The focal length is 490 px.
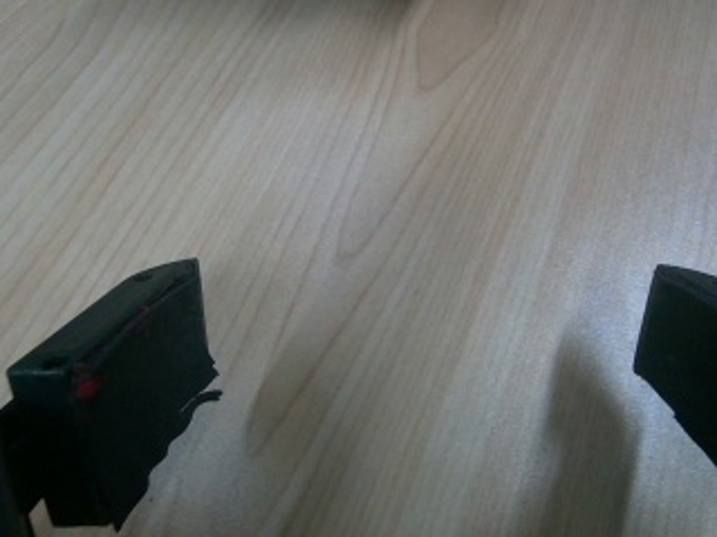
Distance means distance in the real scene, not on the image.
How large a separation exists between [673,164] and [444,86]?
6.7cm

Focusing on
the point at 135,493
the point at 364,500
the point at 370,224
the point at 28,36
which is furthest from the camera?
the point at 28,36

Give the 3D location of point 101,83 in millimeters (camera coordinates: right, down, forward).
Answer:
(-82, -59, 158)

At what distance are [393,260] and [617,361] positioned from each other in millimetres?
57

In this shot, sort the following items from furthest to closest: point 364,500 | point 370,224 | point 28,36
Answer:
point 28,36 > point 370,224 > point 364,500

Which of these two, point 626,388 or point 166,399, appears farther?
point 626,388

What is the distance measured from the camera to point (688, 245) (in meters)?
0.12

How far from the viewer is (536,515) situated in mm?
97

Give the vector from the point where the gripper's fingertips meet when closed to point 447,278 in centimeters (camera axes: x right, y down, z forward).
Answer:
(0.8, -0.5, 0.7)

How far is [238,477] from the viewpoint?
0.11m

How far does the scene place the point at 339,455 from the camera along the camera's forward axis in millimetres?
106

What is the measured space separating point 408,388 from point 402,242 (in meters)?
0.04

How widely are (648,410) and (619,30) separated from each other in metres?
0.12

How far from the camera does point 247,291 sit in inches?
4.87

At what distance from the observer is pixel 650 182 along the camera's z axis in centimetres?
12.5

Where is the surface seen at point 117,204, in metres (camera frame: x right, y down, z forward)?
(-0.067, -0.018, 0.138)

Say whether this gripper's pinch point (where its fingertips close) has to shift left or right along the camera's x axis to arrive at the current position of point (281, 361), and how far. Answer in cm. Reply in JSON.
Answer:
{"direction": "left", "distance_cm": 3.2}

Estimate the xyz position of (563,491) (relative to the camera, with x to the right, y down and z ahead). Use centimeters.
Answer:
(4.3, 4.6, 9.9)

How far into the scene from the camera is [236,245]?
13.0 cm

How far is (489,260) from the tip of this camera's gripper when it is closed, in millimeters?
23

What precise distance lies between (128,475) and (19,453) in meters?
0.01

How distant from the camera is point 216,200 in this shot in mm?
136

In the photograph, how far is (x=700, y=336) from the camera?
7.5 centimetres

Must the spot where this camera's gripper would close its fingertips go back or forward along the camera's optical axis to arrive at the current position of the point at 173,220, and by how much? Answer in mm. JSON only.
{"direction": "forward", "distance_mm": 21}

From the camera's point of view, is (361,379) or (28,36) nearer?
(361,379)

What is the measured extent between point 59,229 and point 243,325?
62 millimetres

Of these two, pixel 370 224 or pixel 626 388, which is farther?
pixel 370 224
